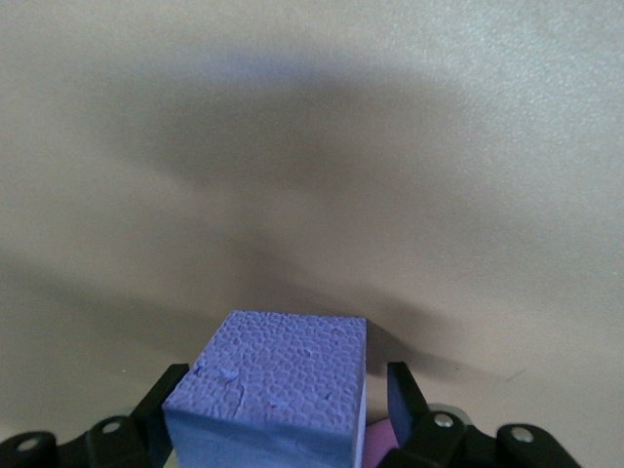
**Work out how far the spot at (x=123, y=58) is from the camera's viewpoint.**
134 millimetres.

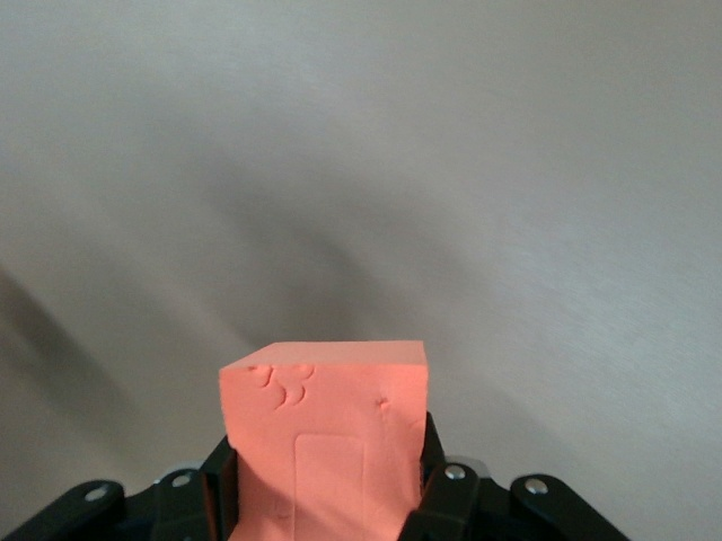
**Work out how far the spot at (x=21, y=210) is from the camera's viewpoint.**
328 millimetres.

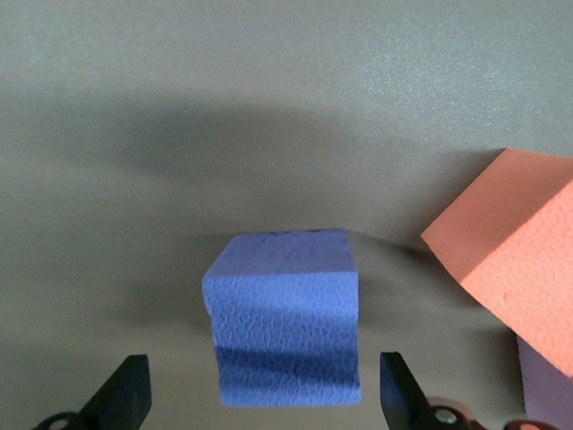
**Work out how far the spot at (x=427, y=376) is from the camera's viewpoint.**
216 millimetres.

